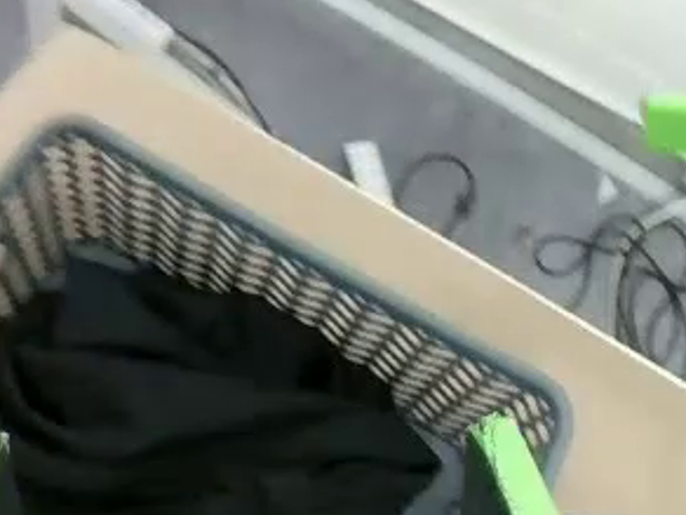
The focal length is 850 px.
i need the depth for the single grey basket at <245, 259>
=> about 439 mm
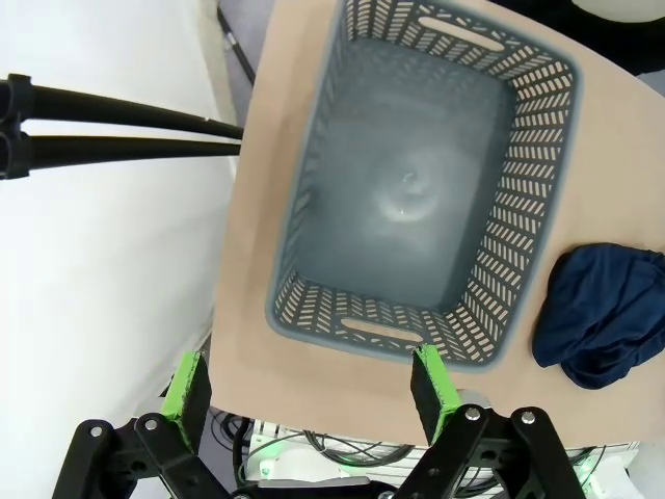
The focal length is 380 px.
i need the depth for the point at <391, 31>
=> about 333 mm
